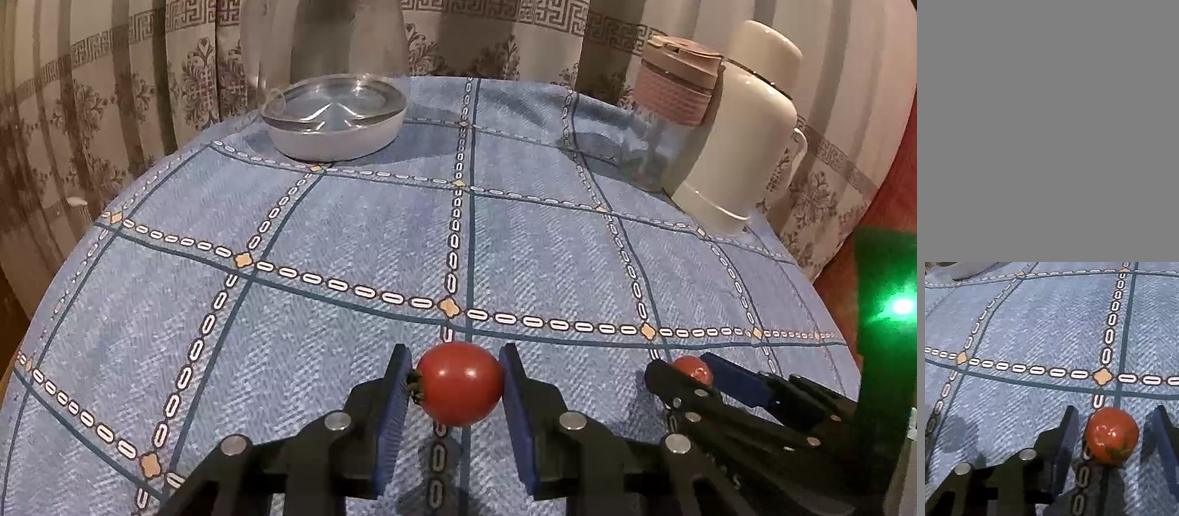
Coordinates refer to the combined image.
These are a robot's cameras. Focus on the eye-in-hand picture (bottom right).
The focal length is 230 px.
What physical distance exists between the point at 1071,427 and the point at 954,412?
10.4 cm

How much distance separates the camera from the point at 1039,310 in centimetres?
19.4

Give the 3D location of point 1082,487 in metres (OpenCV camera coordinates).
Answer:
(0.014, 0.053, 0.112)

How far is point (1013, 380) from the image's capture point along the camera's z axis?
0.537ft

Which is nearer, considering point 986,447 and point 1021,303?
point 986,447

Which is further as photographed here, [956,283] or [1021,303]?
[956,283]

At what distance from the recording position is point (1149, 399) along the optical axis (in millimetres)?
123

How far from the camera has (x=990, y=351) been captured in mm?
186

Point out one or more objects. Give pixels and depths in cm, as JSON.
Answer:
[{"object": "smaller red tomato", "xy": [1113, 438], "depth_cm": 10.0}]

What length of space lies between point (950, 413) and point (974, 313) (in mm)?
117

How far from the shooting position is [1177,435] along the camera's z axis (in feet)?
0.265

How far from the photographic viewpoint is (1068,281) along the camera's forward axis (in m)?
0.208

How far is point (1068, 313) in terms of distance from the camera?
0.595ft

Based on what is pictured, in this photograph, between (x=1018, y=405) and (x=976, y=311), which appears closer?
(x=1018, y=405)

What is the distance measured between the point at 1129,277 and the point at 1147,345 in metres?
0.090

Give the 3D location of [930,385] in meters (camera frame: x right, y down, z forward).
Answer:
(-0.116, 0.002, 0.189)

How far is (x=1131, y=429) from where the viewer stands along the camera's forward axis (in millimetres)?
102

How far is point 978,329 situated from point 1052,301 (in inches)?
3.01
